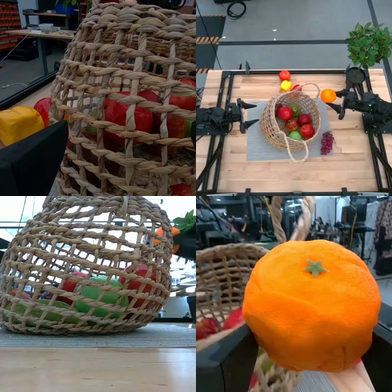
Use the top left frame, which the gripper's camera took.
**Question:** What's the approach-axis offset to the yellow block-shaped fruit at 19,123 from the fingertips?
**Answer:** Around 17.4 cm forward.

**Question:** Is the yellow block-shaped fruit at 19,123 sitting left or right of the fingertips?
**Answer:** Should be left.

